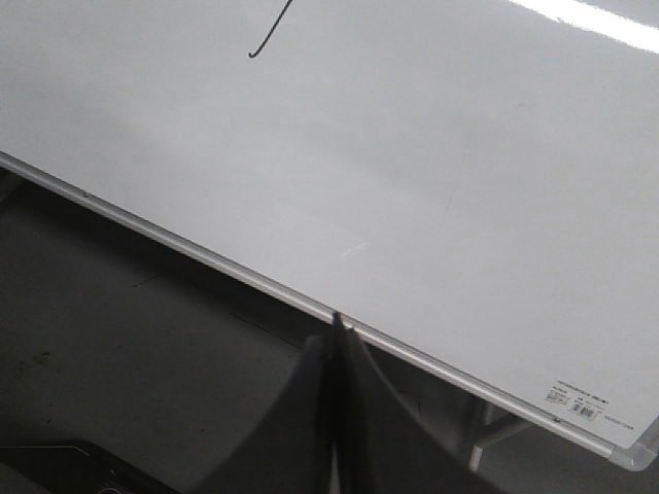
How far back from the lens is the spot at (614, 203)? Its depth is about 38.7 centimetres.
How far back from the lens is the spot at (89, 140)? Its depth is about 52.8 centimetres.
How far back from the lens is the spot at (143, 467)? Its depth is about 106.5 centimetres.
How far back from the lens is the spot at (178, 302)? Its depth is about 126.7 centimetres.
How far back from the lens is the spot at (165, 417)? Its depth is about 112.5 centimetres.
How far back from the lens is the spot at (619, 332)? Its depth is about 42.3 centimetres.
